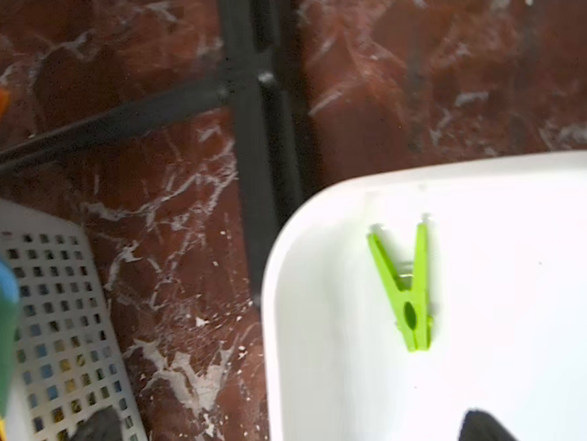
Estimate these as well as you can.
What's the distance from my viewpoint to point (238, 408)? No need to be exact. 281 mm
How far off is point (97, 55) from whoever took this picture? No need to be exact. 322 mm
I'd like the distance from the camera to point (485, 405). No need to be exact. 219 mm
whats closer to the camera point (45, 121) or point (434, 282) Point (434, 282)
Does the camera see point (144, 23) at a greater distance than point (325, 356)? (Y/N) Y
